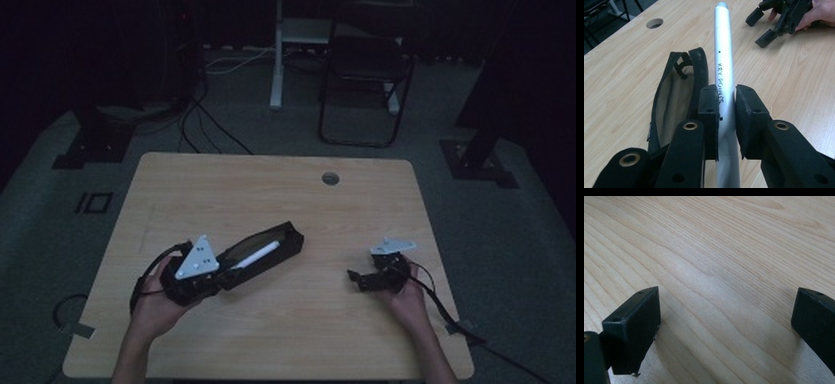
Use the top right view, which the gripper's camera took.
> Estimate the camera's range to the open black pouch at (677,91). (Unit: metres) Round it. Use a full sentence.
The camera sees the open black pouch at (677,91) at a depth of 0.33 m.
> depth of the spot at pixel (766,80)
(Unit: metres) Round it. Use a full sentence.
The camera sees the spot at pixel (766,80) at a depth of 0.31 m.
> Give me the range from the camera to the spot at pixel (619,77). (Unit: metres) Round it. Use a full sentence.
Measured from the camera, the spot at pixel (619,77) is 0.37 m away.
> Is the spot at pixel (673,95) set back farther from the camera than the spot at pixel (643,152)?
yes
> What distance is the spot at pixel (768,134) from the camera at in metres? Round it. Use a full sentence.
The z-distance from the camera to the spot at pixel (768,134) is 0.07 m.
> Is it the spot at pixel (729,94) or the spot at pixel (767,50) that's closer to the camera? Use a full sentence.
Measured from the camera, the closer of the spot at pixel (729,94) and the spot at pixel (767,50) is the spot at pixel (729,94).
